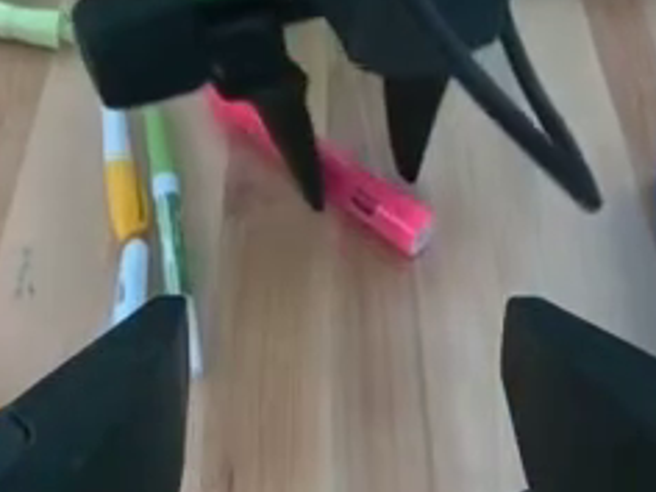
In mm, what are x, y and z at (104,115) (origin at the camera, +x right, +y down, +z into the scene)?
(-98, -57, 385)

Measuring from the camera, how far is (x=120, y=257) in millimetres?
350

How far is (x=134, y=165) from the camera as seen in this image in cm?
37.8

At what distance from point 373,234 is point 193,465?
11.8 cm

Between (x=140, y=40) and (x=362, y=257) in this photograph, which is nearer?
(x=140, y=40)

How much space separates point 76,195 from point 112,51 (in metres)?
0.106

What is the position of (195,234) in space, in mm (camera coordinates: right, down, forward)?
(-53, -5, 359)

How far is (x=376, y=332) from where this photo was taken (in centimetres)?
33.9

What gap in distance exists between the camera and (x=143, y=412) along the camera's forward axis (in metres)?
0.080

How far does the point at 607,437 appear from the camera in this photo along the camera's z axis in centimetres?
8.4

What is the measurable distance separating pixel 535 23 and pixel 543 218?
0.124 metres

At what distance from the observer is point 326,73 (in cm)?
42.0

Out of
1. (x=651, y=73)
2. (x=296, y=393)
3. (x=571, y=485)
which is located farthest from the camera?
(x=651, y=73)

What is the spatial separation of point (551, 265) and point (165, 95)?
16.9 centimetres

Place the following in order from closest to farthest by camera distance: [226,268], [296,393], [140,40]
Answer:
[140,40] < [296,393] < [226,268]

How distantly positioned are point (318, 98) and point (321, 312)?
4.52 inches

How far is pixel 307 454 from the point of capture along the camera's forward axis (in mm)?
309

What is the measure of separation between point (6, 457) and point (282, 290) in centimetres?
28.1

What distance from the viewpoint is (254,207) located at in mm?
370

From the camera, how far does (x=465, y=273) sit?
0.358m

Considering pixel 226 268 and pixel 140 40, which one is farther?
pixel 226 268

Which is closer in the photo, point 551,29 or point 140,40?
point 140,40

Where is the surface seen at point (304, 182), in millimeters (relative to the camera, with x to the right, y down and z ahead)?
(-10, -25, 346)
